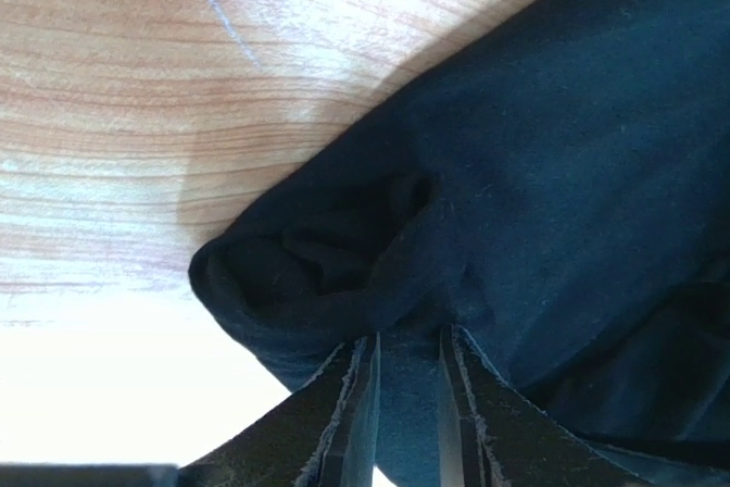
The camera is separated from the black shirt near [719, 128] by 18 cm.
Compared with the jaws, the black shirt near [719, 128] is off to the right.
